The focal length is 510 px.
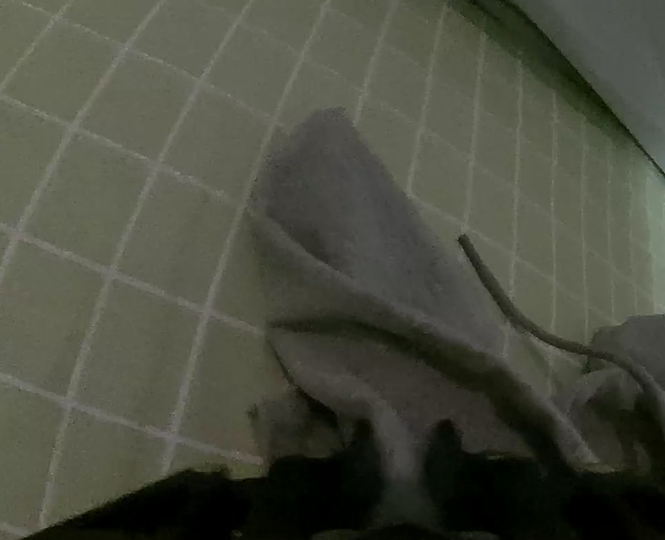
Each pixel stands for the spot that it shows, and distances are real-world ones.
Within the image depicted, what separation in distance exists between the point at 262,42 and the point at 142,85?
0.225 ft

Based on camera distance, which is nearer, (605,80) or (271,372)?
(271,372)

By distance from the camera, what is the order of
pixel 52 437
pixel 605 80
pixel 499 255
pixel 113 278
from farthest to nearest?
pixel 605 80
pixel 499 255
pixel 113 278
pixel 52 437

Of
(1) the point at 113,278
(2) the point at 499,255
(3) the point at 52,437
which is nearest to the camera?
(3) the point at 52,437

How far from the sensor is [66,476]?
0.425ft

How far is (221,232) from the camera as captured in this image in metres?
0.178

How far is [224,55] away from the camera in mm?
207

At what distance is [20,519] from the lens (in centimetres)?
11.7

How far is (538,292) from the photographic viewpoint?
26.4cm

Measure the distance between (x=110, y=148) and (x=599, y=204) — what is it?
33.4cm

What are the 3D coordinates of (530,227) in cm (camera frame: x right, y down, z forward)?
(11.7, -2.6, 28.0)

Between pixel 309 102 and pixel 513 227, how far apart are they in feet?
0.446

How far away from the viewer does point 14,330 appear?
134mm

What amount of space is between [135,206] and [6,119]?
6.4 cm

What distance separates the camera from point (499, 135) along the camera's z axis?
29.6 cm

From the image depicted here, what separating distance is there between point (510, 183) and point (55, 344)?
0.254 m

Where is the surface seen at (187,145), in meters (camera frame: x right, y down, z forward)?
(-0.056, -0.047, 0.182)

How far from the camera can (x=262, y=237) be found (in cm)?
18.0

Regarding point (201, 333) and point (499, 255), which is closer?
point (201, 333)

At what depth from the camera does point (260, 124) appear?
20.2 cm

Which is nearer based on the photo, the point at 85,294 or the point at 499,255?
the point at 85,294

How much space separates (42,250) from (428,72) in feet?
0.753

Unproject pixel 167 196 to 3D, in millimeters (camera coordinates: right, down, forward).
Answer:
(-60, -26, 172)
